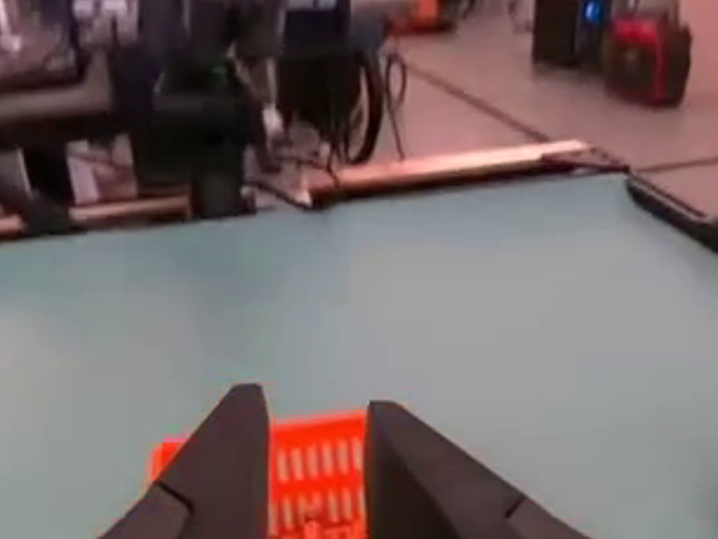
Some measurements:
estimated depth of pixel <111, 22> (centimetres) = 49.0
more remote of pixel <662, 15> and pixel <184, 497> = pixel <662, 15>
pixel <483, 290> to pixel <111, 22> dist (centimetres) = 31.6
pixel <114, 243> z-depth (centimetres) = 67.6
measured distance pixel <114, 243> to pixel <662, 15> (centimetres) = 376.8
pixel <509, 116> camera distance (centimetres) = 382.4
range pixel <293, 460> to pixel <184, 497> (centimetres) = 28.6
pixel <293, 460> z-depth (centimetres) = 34.8
